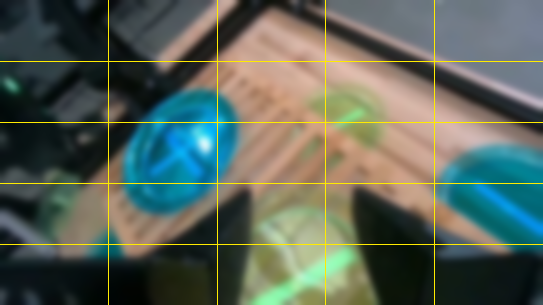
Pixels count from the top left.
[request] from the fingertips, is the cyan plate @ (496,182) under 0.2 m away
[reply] Nope.
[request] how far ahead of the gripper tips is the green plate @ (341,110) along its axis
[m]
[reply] Approx. 0.374 m.
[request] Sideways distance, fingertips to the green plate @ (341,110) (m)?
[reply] Right: 0.100 m.
